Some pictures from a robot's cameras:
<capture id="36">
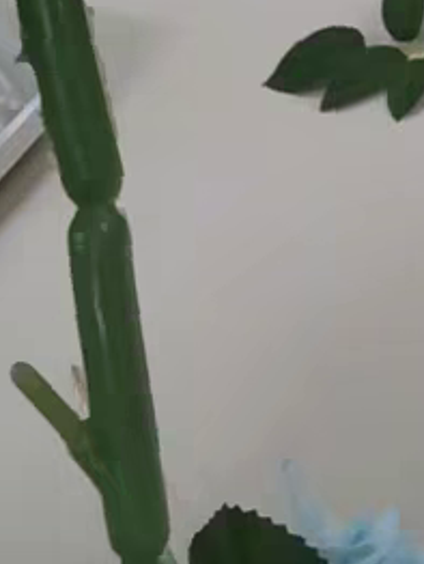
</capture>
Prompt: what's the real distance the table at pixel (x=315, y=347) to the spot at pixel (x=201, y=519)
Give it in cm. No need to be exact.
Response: Looks like 10cm.

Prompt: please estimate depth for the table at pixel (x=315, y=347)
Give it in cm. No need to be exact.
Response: Estimated at 44cm.

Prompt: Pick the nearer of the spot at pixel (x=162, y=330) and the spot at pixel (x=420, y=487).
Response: The spot at pixel (x=420, y=487) sits closer.

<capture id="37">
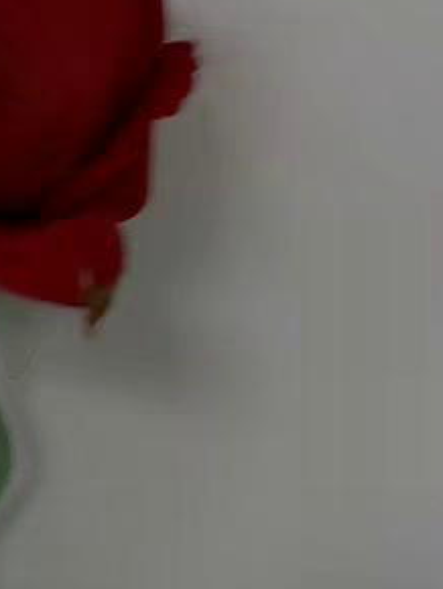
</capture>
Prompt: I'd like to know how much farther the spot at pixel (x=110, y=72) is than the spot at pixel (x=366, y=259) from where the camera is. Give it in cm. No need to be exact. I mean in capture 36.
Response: It's 24cm farther away.

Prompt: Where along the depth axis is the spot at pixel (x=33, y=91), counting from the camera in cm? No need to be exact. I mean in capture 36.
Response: 68cm.

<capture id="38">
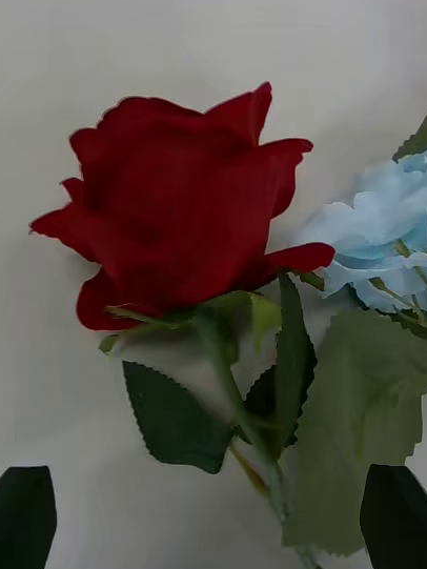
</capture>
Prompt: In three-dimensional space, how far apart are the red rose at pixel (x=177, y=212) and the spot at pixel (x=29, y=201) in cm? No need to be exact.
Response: Looks like 8cm.

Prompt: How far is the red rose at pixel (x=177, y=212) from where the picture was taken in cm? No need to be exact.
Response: 11cm, roughly.

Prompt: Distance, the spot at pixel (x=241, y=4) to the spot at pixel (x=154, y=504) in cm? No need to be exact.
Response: Around 22cm, point to point.

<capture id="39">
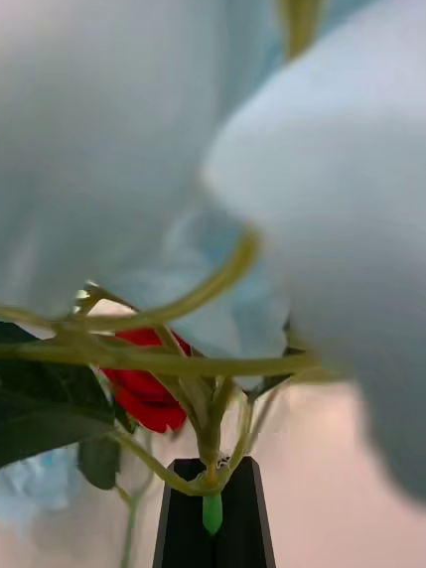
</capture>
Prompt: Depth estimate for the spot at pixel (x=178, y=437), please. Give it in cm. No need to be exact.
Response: Roughly 32cm.

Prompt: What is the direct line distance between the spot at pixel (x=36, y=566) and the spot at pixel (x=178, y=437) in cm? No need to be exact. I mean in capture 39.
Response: Close to 17cm.

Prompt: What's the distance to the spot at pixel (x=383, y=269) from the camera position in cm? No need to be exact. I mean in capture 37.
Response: Depth: 19cm.

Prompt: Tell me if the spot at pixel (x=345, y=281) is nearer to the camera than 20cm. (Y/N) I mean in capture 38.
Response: Y.

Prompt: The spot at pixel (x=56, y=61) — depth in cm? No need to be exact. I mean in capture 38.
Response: I'd say 16cm.

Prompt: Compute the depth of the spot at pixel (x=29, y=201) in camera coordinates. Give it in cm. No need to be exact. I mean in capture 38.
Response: Depth: 16cm.

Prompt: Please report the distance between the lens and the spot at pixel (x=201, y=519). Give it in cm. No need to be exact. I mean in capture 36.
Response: It's roughly 40cm from the lens.

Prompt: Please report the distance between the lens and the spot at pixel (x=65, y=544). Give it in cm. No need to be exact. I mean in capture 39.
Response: About 33cm.

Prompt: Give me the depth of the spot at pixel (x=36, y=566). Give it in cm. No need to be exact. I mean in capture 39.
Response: Close to 33cm.

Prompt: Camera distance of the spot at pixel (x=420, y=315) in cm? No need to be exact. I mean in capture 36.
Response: It's about 42cm away.

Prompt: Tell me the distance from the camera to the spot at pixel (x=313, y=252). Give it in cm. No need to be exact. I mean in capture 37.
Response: Somewhere near 19cm.

